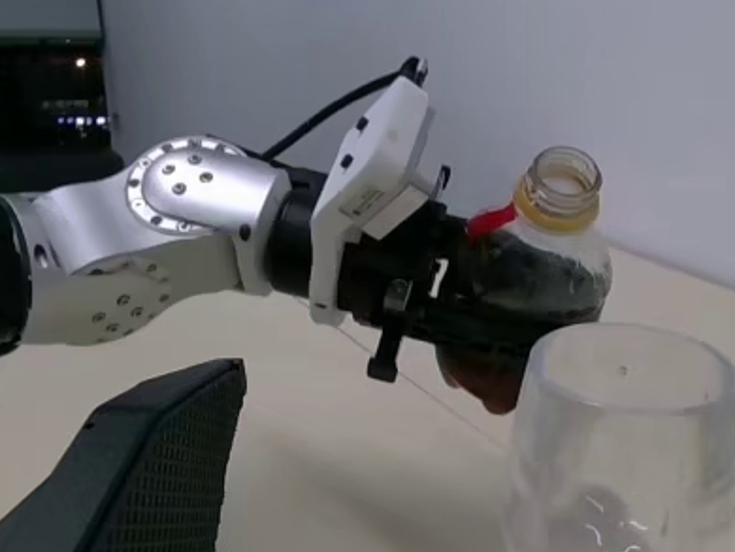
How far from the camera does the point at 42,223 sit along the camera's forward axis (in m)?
0.304

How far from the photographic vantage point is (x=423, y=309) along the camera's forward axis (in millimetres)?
302

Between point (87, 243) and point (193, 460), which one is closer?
point (193, 460)

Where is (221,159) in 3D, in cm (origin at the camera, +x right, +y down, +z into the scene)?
(-6.1, -4.9, 31.8)

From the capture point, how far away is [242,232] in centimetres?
30.6

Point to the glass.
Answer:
(619, 481)

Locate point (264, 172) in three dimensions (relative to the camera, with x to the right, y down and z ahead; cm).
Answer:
(-4.2, -4.3, 31.7)

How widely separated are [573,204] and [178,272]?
0.165 metres

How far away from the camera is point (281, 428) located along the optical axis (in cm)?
50.0

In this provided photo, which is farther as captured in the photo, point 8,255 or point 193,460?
point 8,255

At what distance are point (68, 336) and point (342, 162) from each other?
141mm

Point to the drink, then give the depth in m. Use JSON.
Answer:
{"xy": [551, 291], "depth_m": 0.287}

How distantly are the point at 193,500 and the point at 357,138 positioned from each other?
0.209 m

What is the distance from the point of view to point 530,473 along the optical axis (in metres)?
0.202

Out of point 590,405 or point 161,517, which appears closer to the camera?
point 161,517

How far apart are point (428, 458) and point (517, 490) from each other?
25.9cm

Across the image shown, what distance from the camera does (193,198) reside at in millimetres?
310

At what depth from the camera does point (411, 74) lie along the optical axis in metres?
0.283

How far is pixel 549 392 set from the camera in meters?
0.194
